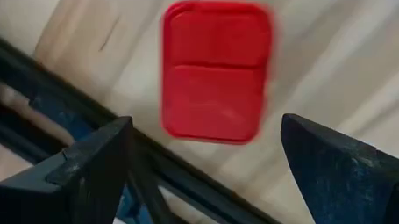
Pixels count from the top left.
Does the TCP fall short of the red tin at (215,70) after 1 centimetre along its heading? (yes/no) Yes
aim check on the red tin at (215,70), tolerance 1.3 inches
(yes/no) Yes
